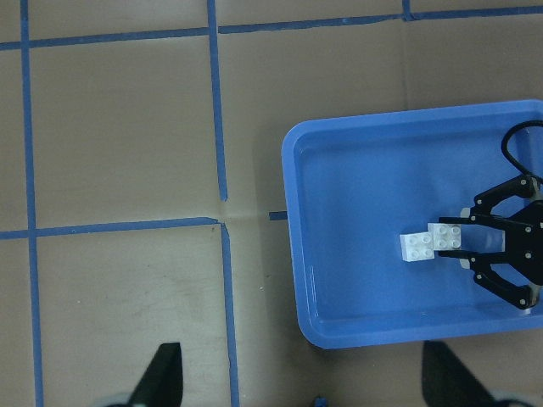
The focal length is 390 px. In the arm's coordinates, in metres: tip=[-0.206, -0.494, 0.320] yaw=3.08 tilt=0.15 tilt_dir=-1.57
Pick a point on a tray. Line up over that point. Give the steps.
Tray: pixel (372, 177)
Going straight down, the gripper lands at: (286, 262)
Error right in the image ≈ 0.107 m
Error up in the image ≈ 0.105 m
Image right, in the arm's axes = (cos(yaw), sin(yaw)) = (cos(3.08), sin(3.08)) = (-0.998, 0.062)
Image up, in the arm's axes = (-sin(yaw), cos(yaw)) = (-0.062, -0.998)
Move = error right × image right + error up × image up = 0.107 × (-0.998, 0.062) + 0.105 × (-0.062, -0.998) = (-0.113, -0.098) m
Goal = tip + move = (-0.206, -0.494) + (-0.113, -0.098) = (-0.319, -0.592) m
Length of the move = √((-0.113)² + (-0.098)²) = 0.150 m
Lined up already (within 0.02 m)? 0.150 ≥ 0.02, so no
